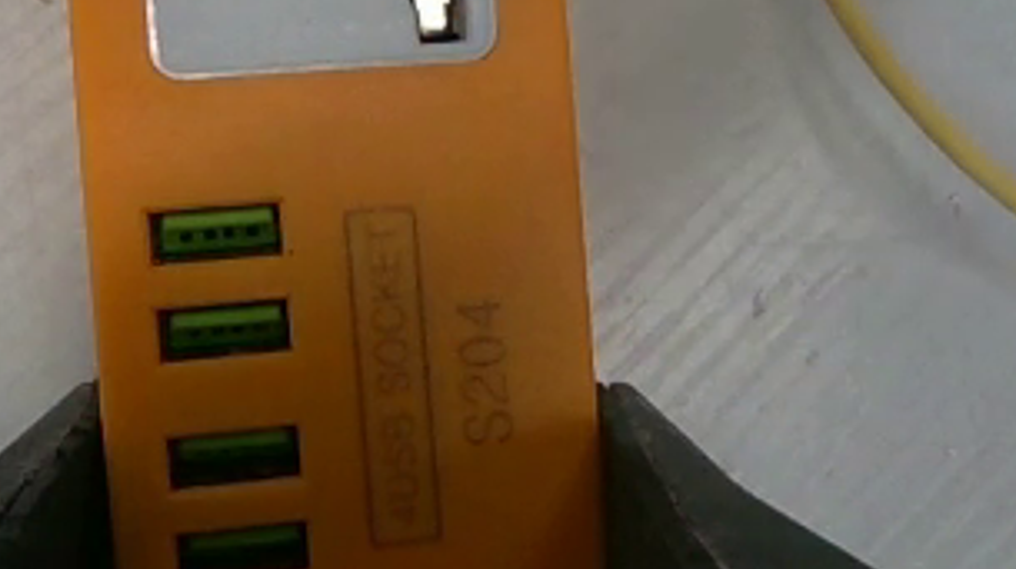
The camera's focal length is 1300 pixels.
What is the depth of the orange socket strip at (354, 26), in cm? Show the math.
Actual size ~ 4.8 cm
Endpoints: (74, 49), (568, 10)
Apparent size = sqrt((568 - 74)**2 + (49 - 10)**2) = 496 px
Depth = focal length * actual size / apparent size = 1300 * 4.8 / 496 = 12.6 cm
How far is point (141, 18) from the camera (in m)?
0.125
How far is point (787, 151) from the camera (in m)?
0.167
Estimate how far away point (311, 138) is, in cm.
12.7
